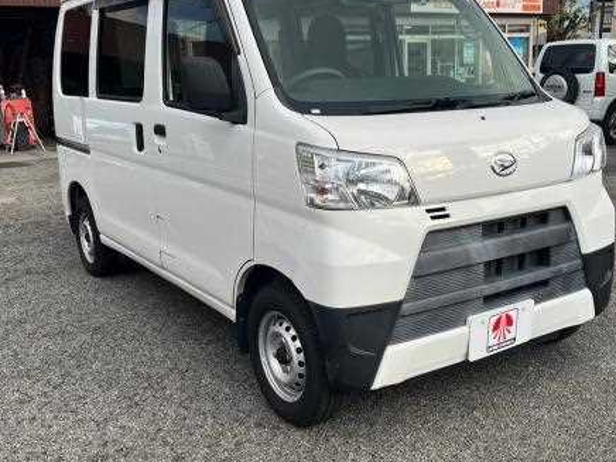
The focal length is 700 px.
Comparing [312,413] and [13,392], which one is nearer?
[312,413]

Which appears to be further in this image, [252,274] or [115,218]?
[115,218]

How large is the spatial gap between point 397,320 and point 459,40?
67.4 inches

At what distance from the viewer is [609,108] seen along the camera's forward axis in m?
13.4

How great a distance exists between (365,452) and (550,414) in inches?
37.0

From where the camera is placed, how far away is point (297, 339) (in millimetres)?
3124

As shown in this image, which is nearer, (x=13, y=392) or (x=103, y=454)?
(x=103, y=454)

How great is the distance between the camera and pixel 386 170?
2.71 meters

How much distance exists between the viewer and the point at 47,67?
65.3 feet

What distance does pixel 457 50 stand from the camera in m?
3.67

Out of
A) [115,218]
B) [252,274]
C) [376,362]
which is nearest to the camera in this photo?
[376,362]

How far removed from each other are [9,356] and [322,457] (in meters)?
2.19

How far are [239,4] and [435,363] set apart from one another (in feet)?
5.85

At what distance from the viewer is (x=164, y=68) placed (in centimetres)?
377

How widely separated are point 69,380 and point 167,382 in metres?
0.54

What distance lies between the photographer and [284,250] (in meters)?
2.95

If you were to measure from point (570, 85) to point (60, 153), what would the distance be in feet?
13.4

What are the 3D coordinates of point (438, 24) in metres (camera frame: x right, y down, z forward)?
(0.70, -1.10, 3.80)

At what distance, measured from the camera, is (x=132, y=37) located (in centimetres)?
419

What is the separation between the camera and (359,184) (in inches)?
106

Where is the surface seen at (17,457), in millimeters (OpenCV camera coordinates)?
(-1270, 990, 3063)

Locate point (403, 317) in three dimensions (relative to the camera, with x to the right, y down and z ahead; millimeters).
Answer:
(384, 348, 2820)

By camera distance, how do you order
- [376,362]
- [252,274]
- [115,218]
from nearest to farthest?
[376,362] → [252,274] → [115,218]
